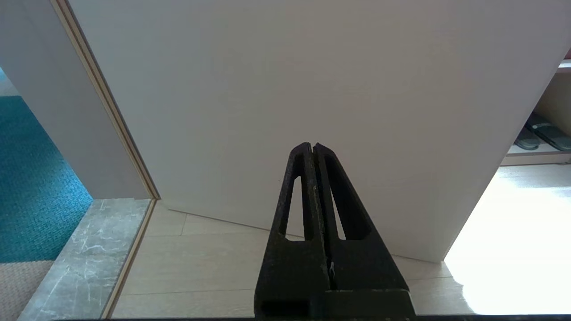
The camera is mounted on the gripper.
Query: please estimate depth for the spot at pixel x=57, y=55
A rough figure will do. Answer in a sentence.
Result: From the viewpoint of this photo, the spot at pixel x=57, y=55 is 73 centimetres away.
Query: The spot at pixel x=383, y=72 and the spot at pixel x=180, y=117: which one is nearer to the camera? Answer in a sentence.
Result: Weighing the spot at pixel x=383, y=72 against the spot at pixel x=180, y=117 for camera distance, the nearer is the spot at pixel x=383, y=72.
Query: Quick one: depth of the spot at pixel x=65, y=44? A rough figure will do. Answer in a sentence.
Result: From the viewpoint of this photo, the spot at pixel x=65, y=44 is 70 centimetres away.
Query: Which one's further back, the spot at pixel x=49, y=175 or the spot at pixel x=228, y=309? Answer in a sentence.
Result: Between the spot at pixel x=49, y=175 and the spot at pixel x=228, y=309, the more distant from the lens is the spot at pixel x=49, y=175.
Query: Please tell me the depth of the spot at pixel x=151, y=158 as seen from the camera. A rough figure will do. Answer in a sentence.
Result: Relative to the camera, the spot at pixel x=151, y=158 sits at a depth of 89 centimetres.
